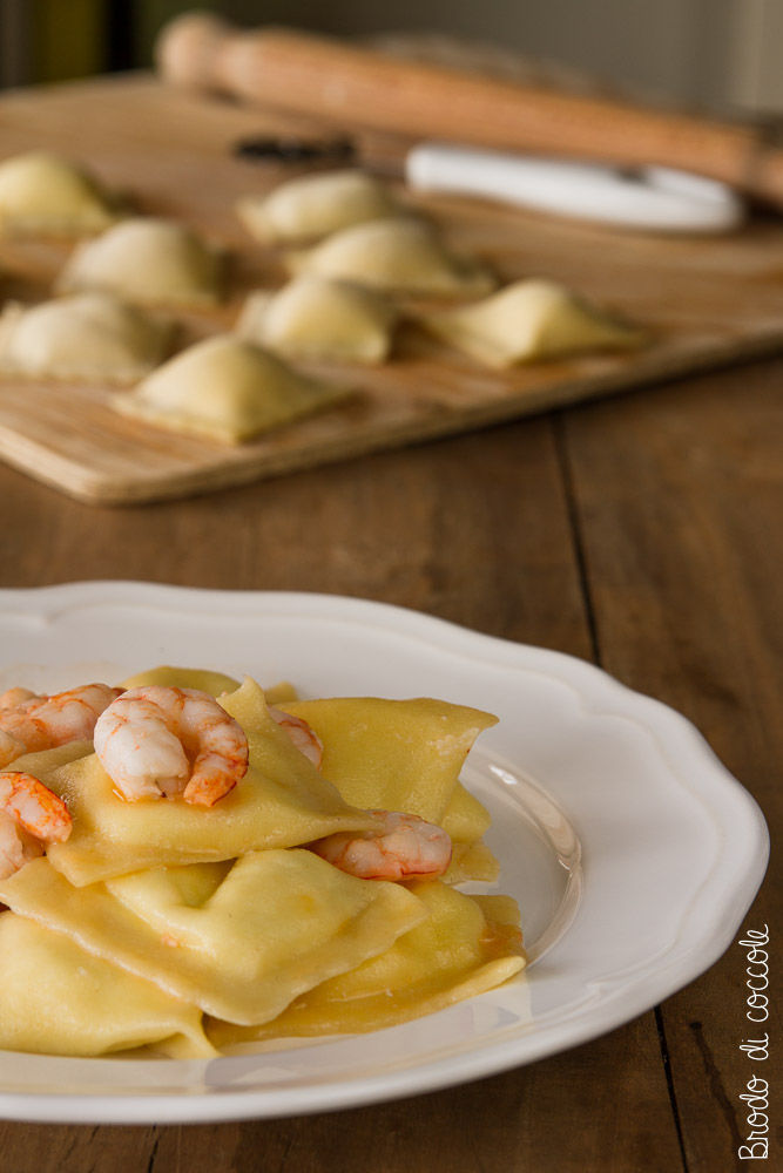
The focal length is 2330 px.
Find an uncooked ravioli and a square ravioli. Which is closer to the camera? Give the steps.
Uncooked ravioli: at (225, 391), depth ≈ 64.6 cm
Square ravioli: at (188, 827), depth ≈ 39.6 cm
Comparison: 39.6 < 64.6
Answer: square ravioli
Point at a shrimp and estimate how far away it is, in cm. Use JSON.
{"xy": [170, 745], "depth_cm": 39.4}
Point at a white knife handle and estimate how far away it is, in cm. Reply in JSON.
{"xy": [579, 188], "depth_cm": 85.7}
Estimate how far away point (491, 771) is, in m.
0.456
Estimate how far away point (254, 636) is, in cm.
49.2
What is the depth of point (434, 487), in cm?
64.3
